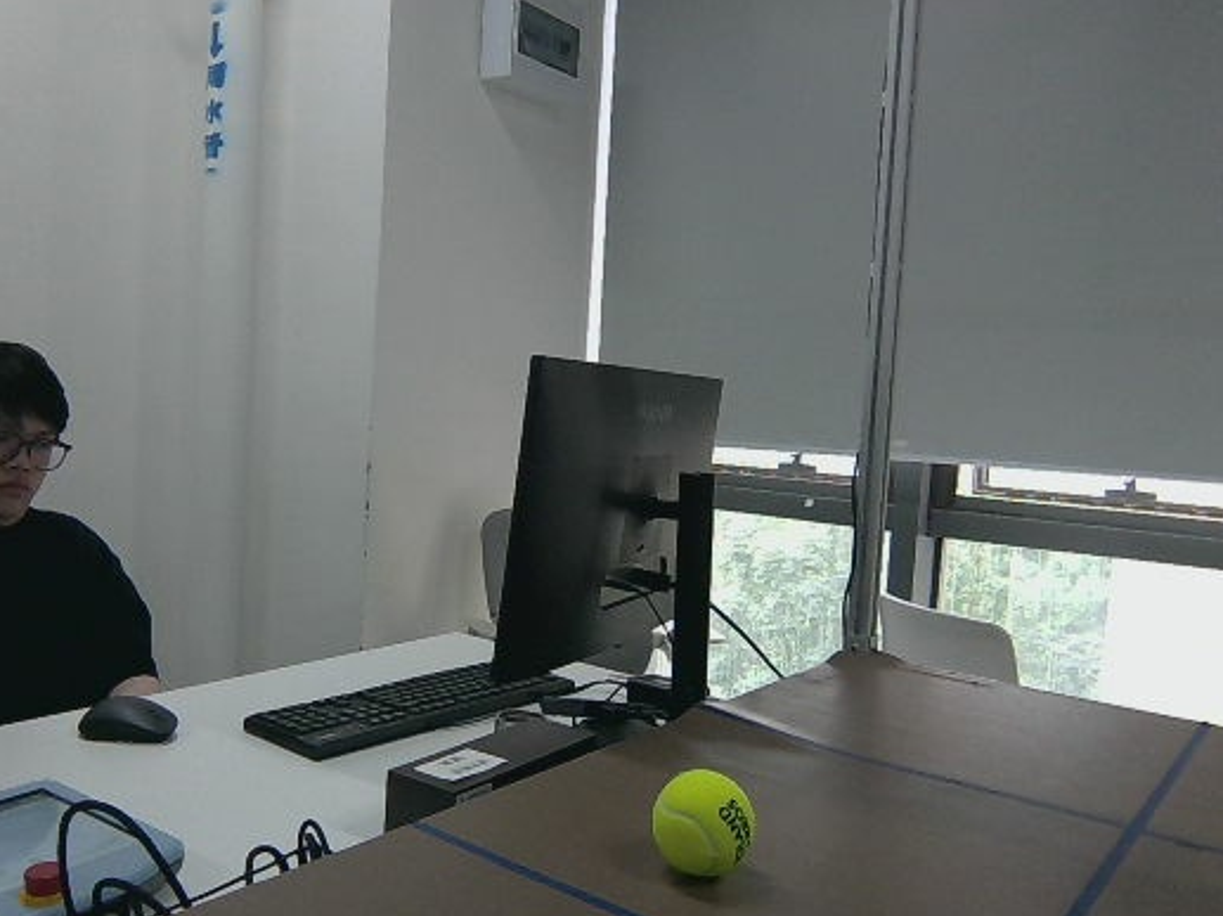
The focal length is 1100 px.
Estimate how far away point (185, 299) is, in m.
2.633
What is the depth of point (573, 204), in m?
2.952
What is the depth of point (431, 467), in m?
2.579
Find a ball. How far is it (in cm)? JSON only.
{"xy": [703, 813], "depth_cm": 71.0}
